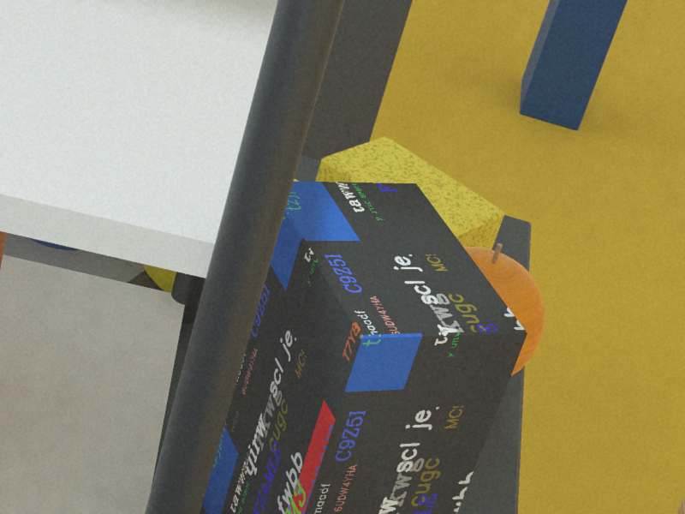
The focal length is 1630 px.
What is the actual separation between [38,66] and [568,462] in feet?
6.342

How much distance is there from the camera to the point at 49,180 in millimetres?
410

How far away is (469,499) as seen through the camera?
0.715 meters

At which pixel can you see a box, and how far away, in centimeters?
(364, 362), 53.7 centimeters

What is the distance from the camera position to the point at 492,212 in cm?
85.8

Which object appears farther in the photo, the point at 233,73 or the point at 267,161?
the point at 233,73

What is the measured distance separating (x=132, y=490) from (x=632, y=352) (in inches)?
80.24

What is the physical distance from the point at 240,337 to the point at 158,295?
1.164ft

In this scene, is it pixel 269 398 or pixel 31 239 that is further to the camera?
pixel 31 239

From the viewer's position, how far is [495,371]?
0.564m

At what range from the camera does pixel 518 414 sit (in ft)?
2.554

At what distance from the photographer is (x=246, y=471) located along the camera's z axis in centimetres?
61.6

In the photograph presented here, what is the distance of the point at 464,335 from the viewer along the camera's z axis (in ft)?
1.796

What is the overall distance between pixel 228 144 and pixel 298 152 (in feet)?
0.217

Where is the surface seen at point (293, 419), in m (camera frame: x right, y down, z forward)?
(-0.017, 0.057, 0.578)

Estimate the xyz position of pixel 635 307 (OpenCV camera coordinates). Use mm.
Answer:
(490, 85, 2730)

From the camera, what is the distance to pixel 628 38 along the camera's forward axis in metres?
3.749

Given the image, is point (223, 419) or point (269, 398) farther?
point (269, 398)
